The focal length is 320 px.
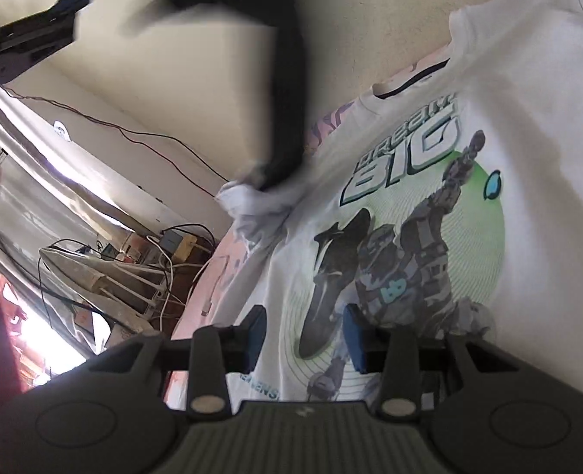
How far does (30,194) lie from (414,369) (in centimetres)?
173.9

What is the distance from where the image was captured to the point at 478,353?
0.239ft

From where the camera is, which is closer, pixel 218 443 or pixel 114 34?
pixel 218 443

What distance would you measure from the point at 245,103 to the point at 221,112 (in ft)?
0.280

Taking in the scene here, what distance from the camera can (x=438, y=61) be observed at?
1.024ft

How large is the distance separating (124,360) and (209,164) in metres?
0.852

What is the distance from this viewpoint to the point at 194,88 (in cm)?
64.0

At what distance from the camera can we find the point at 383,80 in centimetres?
44.4

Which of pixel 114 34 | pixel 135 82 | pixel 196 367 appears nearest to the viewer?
pixel 196 367

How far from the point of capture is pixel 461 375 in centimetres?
6.1

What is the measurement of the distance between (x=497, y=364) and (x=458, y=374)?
0.014 m

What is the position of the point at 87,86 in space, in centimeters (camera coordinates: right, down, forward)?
(-60.8, -44.1, 73.4)

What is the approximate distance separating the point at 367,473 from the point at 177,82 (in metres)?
0.759

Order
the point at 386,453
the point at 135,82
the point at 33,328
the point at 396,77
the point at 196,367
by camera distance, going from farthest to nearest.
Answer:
the point at 33,328
the point at 135,82
the point at 396,77
the point at 196,367
the point at 386,453

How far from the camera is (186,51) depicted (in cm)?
54.0

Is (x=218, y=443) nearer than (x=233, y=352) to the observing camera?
Yes

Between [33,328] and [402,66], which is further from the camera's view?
[33,328]

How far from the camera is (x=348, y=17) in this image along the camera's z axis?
0.366 m

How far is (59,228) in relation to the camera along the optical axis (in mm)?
1254

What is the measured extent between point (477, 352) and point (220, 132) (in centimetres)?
77.4

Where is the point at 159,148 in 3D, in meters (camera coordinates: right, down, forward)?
(-0.360, -0.241, 0.805)

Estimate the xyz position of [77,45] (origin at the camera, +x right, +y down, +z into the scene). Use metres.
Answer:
(-0.557, -0.489, 0.582)

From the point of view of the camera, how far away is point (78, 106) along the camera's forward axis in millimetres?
693
